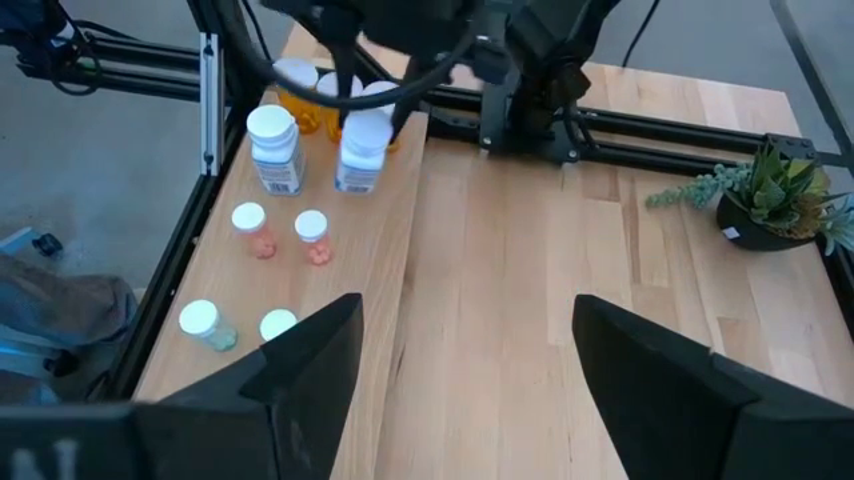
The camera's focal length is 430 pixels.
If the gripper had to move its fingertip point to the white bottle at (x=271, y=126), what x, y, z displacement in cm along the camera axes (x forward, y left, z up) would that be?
26.4, 14.5, 11.4
